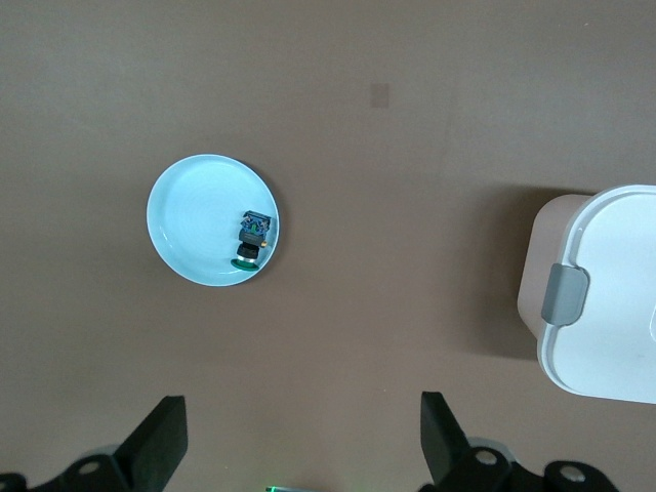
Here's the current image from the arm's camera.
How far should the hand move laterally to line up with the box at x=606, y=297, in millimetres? right by 291 millimetres
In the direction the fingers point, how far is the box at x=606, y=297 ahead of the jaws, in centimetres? 23.8 centimetres
